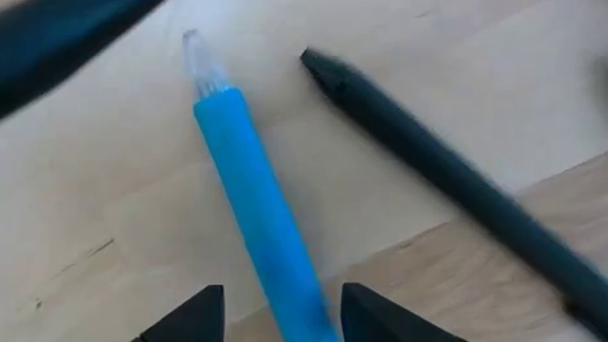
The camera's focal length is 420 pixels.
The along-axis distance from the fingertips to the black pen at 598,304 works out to 0.9 centimetres.
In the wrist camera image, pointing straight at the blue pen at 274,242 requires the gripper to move up.
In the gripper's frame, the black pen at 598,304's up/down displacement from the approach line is 0.5 centimetres down.
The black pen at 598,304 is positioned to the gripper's right.
